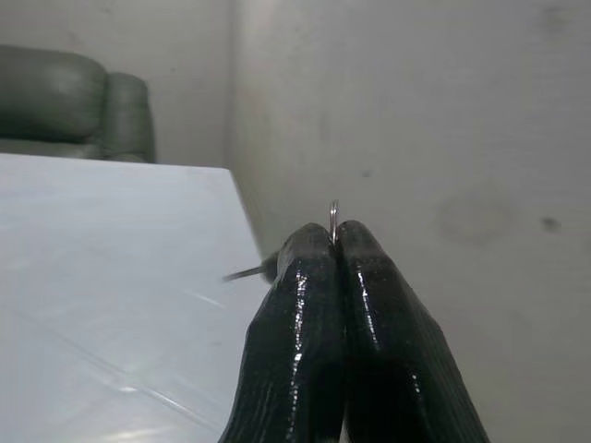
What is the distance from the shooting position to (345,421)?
0.209ft

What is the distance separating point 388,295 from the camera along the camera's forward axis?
6.6cm

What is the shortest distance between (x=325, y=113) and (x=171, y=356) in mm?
557

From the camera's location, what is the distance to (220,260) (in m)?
0.419

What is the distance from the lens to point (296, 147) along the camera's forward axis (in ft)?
2.740

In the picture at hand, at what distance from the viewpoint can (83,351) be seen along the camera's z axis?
0.280m

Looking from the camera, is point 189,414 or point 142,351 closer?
point 189,414

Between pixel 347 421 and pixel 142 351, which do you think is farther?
pixel 142 351

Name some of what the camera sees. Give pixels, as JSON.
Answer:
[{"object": "bare plaster wall", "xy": [443, 119]}, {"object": "thin metal ring", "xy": [332, 215]}]

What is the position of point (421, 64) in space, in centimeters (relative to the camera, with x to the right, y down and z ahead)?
(15.5, -18.6, 46.0)

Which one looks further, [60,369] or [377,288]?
[60,369]

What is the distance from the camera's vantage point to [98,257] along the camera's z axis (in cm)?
41.2

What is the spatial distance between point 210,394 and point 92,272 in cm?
20.8

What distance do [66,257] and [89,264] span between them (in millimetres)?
33

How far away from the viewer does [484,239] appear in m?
0.395

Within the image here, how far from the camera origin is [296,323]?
0.061 m

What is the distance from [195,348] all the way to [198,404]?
0.170 ft

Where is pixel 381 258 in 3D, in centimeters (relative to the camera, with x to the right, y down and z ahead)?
(1.8, 0.9, 7.6)
